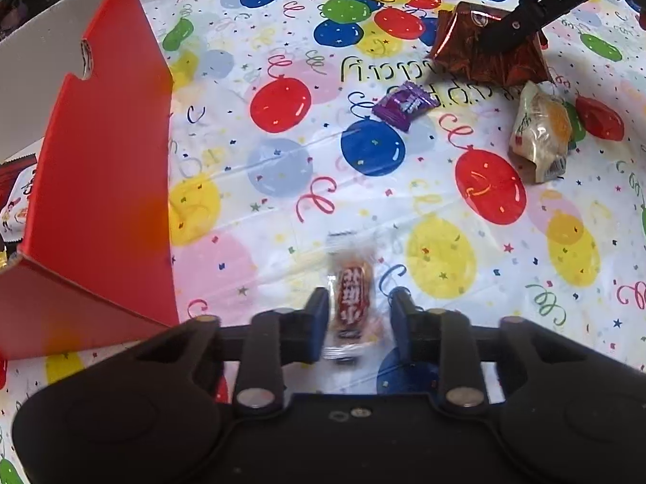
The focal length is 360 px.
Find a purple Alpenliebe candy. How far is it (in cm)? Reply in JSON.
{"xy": [406, 105], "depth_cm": 21.3}
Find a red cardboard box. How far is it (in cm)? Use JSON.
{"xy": [102, 174], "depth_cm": 11.9}
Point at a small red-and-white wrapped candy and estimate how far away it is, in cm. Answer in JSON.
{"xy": [351, 302], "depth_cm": 15.1}
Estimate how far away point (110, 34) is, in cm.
13.6
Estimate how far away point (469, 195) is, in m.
0.193
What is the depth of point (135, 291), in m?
0.125
